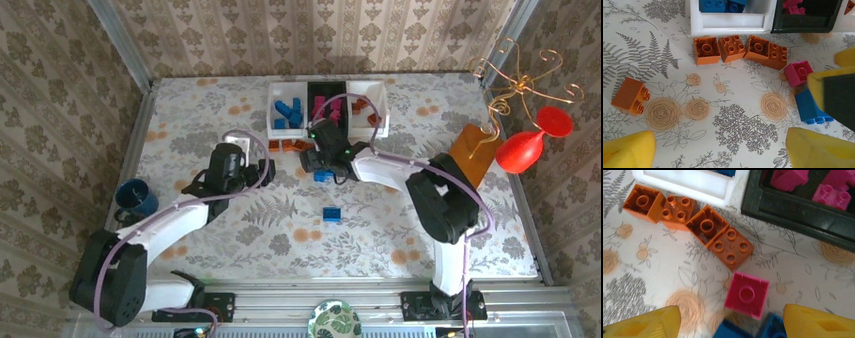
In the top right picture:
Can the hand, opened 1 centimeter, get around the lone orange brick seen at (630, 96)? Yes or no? No.
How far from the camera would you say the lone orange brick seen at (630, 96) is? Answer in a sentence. The lone orange brick seen at (630, 96) has a depth from the camera of 6.6 inches.
